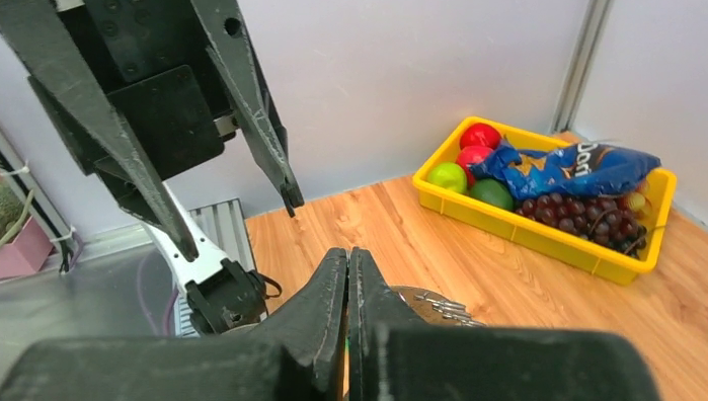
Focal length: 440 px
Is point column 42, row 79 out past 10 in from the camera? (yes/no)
no
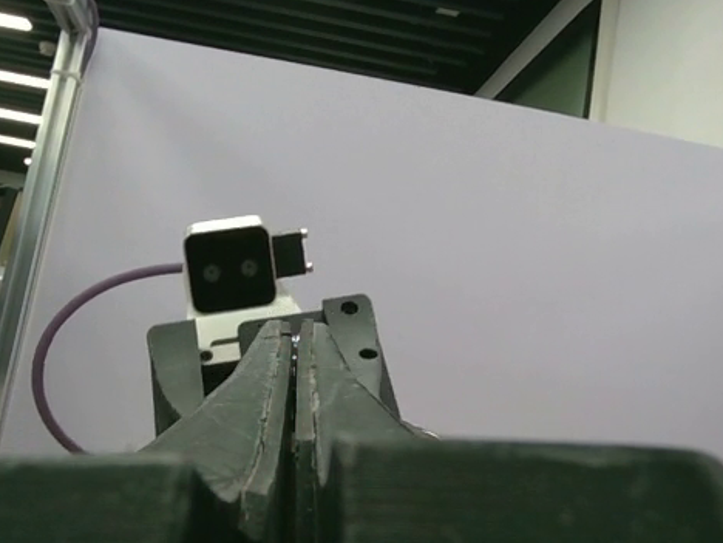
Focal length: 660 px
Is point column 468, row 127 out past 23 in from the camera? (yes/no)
yes
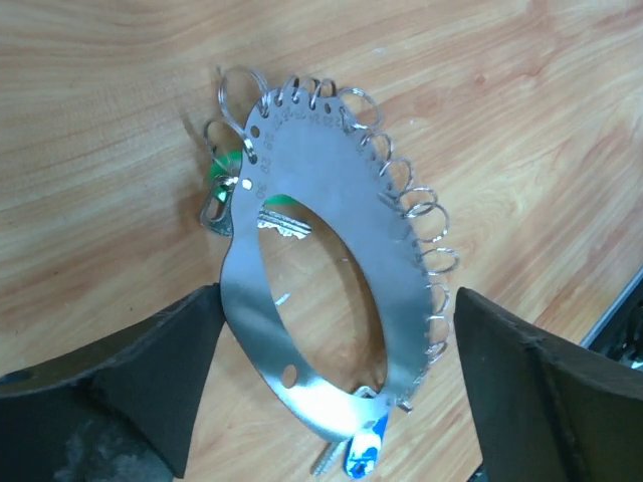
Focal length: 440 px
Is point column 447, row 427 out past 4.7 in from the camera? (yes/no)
yes
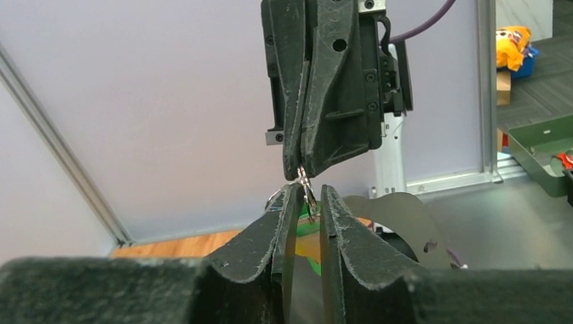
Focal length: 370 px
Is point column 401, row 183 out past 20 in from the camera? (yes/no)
yes
